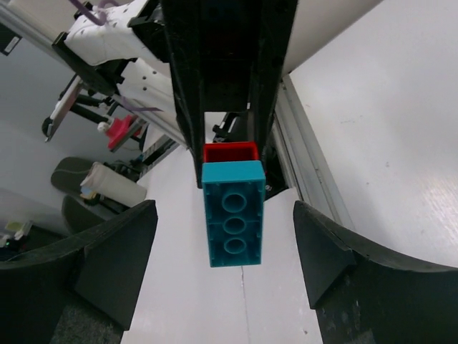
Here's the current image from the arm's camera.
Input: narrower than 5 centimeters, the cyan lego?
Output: yes
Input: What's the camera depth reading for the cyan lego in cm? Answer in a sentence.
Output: I'd estimate 13.9 centimeters.
